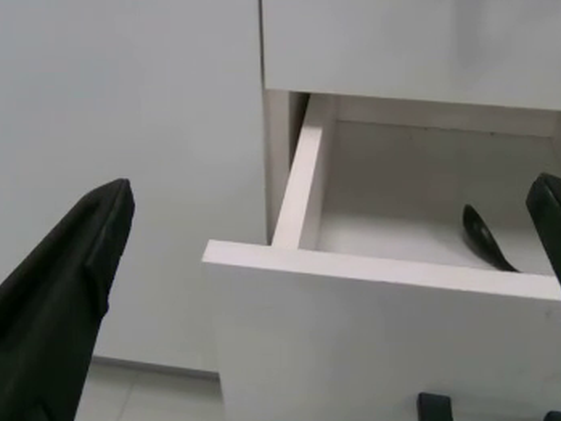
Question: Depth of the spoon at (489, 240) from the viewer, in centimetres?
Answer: The spoon at (489, 240) has a depth from the camera of 51.8 cm.

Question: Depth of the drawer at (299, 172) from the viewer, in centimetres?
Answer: The drawer at (299, 172) has a depth from the camera of 40.5 cm.

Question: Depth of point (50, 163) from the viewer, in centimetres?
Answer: Point (50, 163) has a depth from the camera of 50.9 cm.

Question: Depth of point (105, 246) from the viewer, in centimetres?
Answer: Point (105, 246) has a depth from the camera of 11.2 cm.

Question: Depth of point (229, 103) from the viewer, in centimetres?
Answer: Point (229, 103) has a depth from the camera of 43.8 cm.

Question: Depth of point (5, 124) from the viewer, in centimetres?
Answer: Point (5, 124) has a depth from the camera of 48.9 cm.

